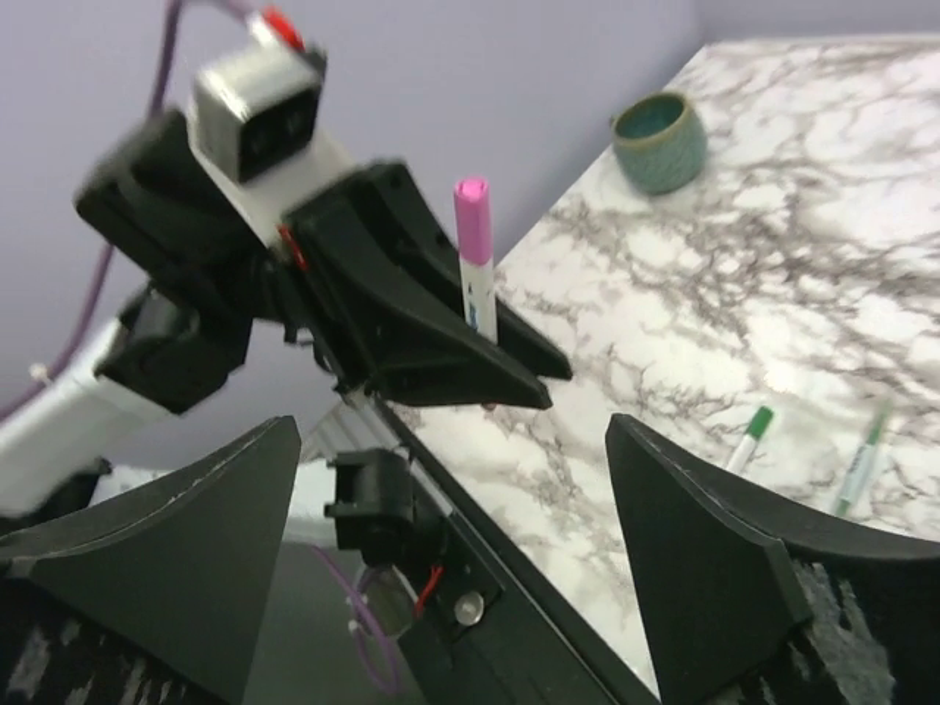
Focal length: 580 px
In the photo, does the green pen at column 862, row 463 appear to the left of the hand? -> No
Relative to my fingertips, how far to the side is the pink cap? -> Maybe 0.6 cm right.
